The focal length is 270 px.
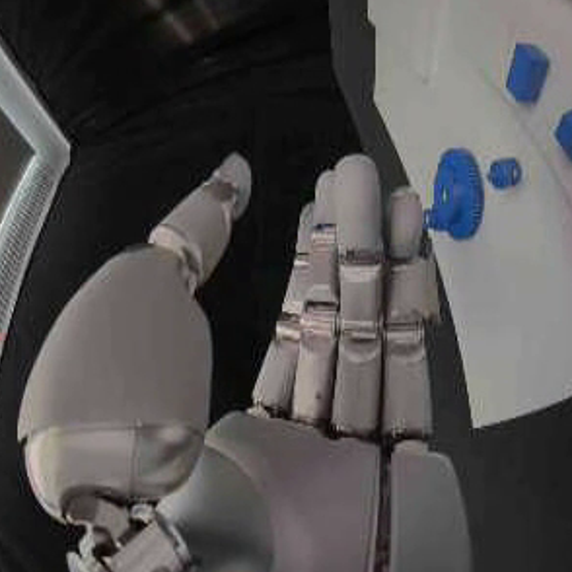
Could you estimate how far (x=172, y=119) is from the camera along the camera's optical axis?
40.60 inches

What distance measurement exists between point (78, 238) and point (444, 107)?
1.29m

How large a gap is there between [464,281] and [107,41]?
1458mm

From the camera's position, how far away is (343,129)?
2.821 ft

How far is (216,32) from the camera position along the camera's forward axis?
36.96 inches

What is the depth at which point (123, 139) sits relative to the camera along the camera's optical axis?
1071 millimetres

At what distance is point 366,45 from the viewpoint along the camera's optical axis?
32.3 cm

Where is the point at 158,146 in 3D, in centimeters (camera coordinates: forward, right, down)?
(99.3, -54.6, -48.9)

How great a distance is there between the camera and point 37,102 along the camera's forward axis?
85.4 cm

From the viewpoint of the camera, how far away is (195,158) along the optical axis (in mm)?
928

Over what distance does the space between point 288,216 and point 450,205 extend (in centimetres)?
63.3

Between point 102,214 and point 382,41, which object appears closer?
point 382,41

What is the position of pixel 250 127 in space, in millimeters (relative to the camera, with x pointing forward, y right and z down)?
(929, -127, -486)

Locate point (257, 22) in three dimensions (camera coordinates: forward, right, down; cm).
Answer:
(93.5, -8.9, -93.3)

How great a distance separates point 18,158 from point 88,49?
24.38 inches

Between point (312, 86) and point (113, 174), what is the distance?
941 millimetres

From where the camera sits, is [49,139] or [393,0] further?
[49,139]

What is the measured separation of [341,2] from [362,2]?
5.16 inches

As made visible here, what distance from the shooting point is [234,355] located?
698 millimetres

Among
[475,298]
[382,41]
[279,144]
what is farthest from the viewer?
[279,144]

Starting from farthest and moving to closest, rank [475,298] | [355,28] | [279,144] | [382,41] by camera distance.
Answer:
[279,144] > [355,28] > [382,41] > [475,298]

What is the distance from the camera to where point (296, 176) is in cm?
83.4

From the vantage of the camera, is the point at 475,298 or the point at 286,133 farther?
the point at 286,133
